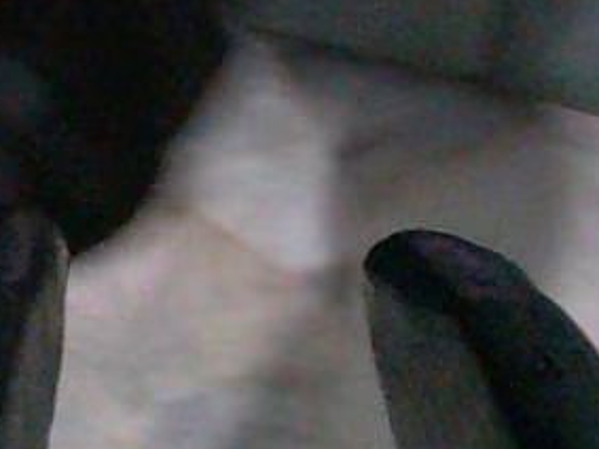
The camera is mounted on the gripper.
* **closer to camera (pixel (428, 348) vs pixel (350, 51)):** pixel (428, 348)
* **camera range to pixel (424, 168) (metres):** 0.91
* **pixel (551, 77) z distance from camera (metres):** 0.88
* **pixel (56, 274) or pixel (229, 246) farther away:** pixel (229, 246)
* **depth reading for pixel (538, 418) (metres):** 0.07
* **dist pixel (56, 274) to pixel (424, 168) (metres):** 0.84
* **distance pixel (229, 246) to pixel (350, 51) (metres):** 0.26
